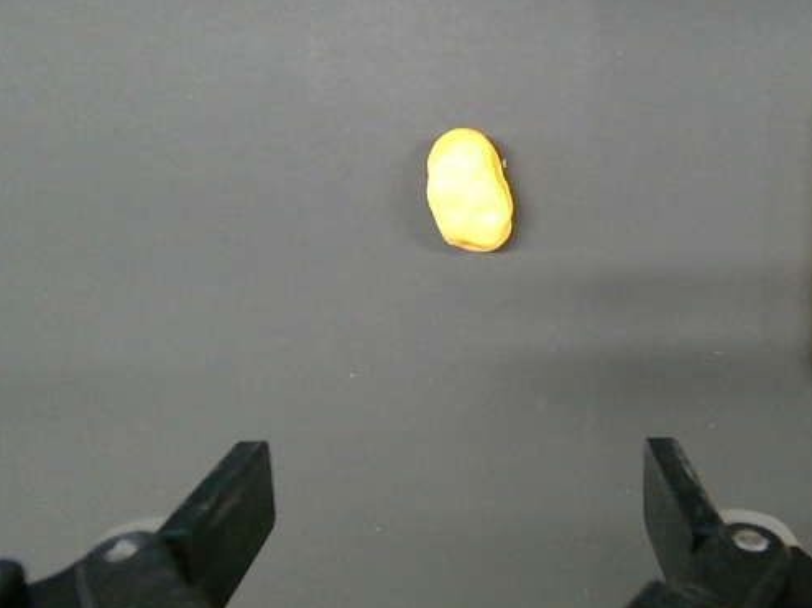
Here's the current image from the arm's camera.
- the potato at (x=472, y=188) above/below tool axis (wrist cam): 0.073 m up
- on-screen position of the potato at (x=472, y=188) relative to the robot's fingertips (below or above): above
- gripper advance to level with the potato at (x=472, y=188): 0.314 m
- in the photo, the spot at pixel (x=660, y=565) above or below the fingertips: below
